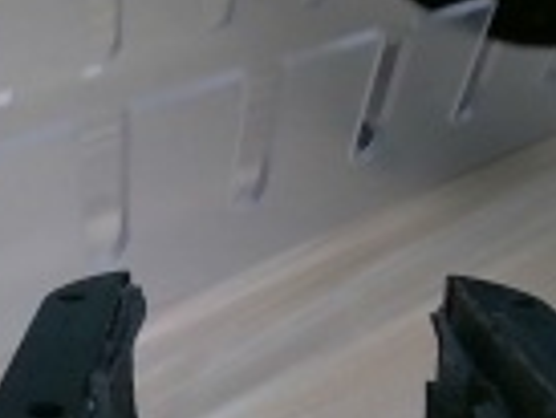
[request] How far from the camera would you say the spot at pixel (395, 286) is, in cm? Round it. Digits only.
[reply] 24
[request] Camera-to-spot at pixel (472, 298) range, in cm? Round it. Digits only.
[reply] 10
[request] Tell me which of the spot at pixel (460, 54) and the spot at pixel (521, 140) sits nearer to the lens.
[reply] spot at pixel (460, 54)
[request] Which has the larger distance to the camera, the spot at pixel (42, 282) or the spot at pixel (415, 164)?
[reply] spot at pixel (415, 164)
